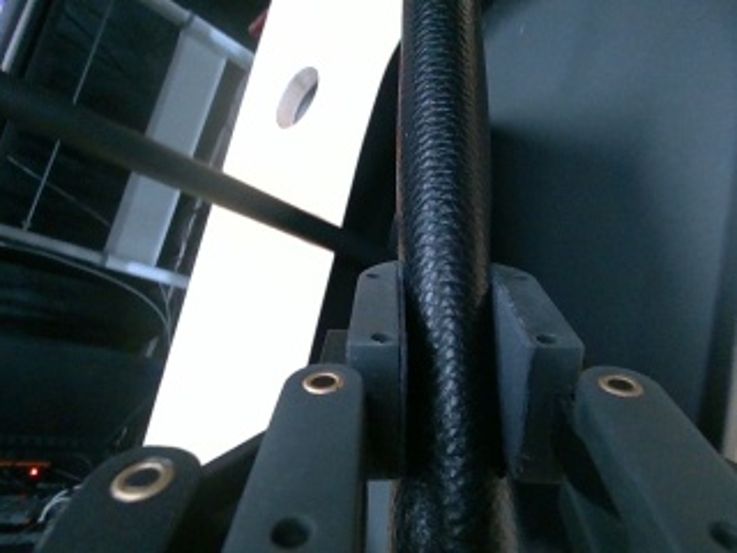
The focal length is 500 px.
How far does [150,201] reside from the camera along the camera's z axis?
4.846 feet

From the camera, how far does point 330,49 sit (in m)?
0.344

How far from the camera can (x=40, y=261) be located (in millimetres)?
1307

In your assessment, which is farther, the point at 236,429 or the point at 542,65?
the point at 236,429

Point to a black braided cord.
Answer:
[441,173]

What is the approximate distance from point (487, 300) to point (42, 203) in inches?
59.73

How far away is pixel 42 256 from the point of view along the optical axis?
130.3 centimetres

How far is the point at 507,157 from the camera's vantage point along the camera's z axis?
0.694ft

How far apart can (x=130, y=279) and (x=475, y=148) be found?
1515mm

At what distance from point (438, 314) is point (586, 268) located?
0.340 ft

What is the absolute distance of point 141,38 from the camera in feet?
5.022

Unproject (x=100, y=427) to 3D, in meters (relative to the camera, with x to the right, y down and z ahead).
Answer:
(-0.779, 0.439, 1.487)

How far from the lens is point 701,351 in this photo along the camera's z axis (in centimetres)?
14.1

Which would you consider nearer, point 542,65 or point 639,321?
point 639,321

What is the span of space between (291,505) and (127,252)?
1.536 metres

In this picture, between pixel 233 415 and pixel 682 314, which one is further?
pixel 233 415

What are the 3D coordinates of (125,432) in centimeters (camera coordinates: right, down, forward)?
(-73.2, 47.0, 154.1)

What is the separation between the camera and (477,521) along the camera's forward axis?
8.2 cm
